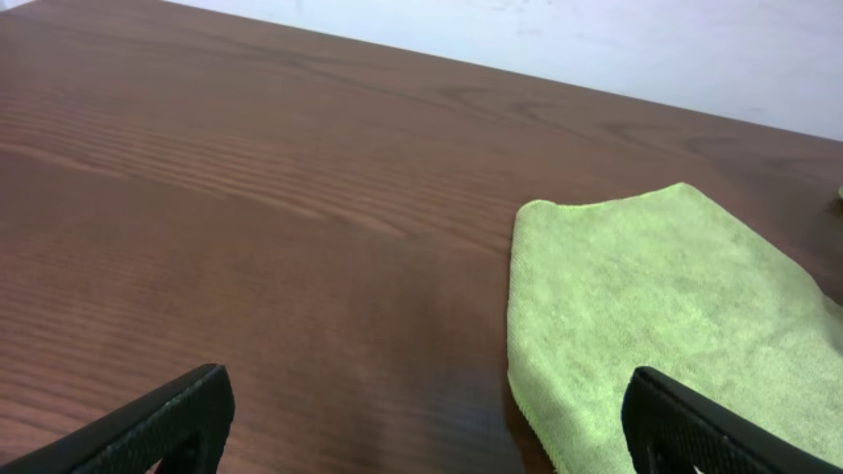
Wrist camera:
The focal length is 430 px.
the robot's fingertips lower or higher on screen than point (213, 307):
lower
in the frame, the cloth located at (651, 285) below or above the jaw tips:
above
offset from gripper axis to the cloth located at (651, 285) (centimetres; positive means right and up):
(17, -10)
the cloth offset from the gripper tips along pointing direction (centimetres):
20
